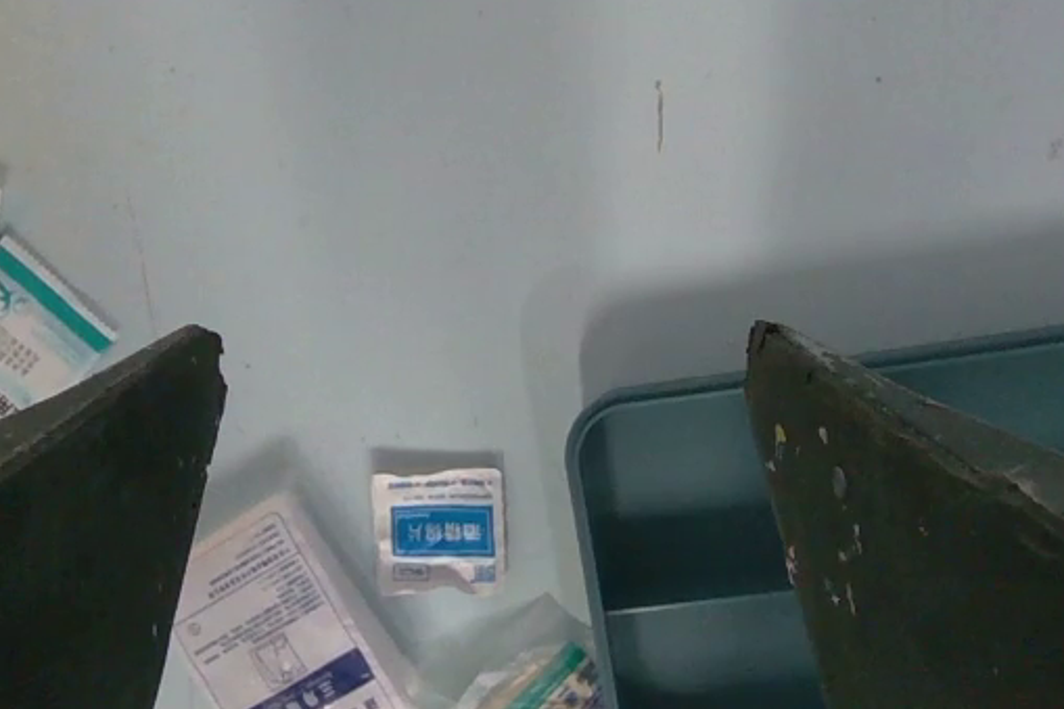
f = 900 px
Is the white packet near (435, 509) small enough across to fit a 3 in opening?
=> Yes.
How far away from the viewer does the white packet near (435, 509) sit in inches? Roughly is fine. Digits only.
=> 14
